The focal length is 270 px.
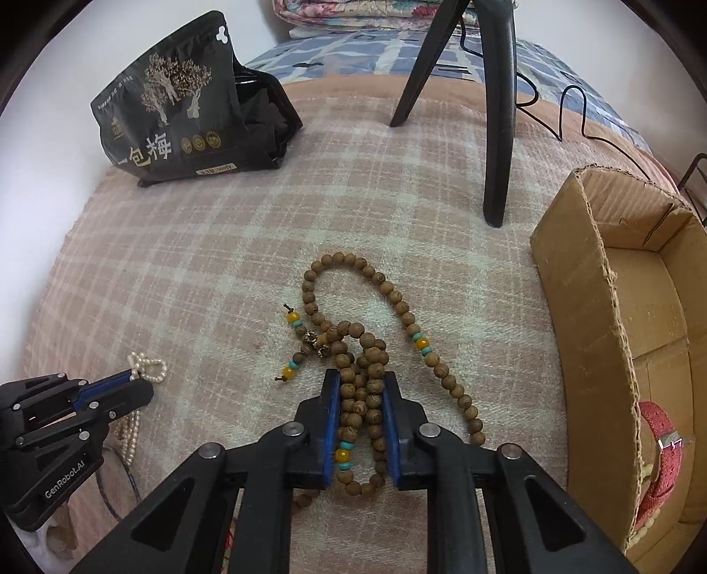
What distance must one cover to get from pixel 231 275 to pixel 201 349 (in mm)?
49

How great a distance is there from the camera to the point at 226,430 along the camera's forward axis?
11.9cm

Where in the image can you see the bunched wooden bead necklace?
(367, 349)

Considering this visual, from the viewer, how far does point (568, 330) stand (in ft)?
0.318

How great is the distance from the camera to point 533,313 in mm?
122

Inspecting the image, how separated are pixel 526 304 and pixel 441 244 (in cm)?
5.9

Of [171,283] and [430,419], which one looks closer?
[430,419]

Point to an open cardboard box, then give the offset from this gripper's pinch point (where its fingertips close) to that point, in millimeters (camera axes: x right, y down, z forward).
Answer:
(575, 283), offset (92, -47, -42)

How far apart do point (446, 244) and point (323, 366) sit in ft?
0.310

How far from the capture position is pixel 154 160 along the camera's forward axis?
19.2 centimetres

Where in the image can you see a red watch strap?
(666,451)

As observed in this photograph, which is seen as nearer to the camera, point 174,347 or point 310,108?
point 174,347

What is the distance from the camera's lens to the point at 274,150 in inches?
7.36

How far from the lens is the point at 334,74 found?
0.984ft

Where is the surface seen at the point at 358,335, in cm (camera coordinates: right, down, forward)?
(0.1, 1.3, 12.6)

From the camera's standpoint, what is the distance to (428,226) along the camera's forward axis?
0.499 feet

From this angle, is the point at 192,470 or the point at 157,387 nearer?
the point at 192,470

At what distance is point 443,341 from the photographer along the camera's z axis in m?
0.124

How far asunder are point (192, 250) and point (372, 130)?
17.7 centimetres

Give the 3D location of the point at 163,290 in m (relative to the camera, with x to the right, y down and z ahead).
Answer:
(-0.139, -0.012, 0.161)
